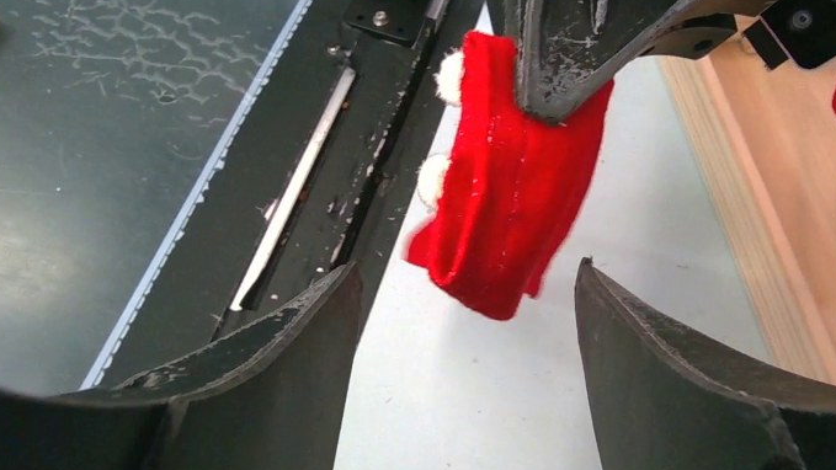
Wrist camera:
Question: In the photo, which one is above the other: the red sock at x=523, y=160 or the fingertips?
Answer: the red sock at x=523, y=160

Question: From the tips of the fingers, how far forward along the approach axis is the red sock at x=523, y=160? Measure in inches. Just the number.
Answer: 0.7

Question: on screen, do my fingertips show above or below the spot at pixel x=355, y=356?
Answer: above

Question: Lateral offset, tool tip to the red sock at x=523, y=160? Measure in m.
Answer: 0.015 right

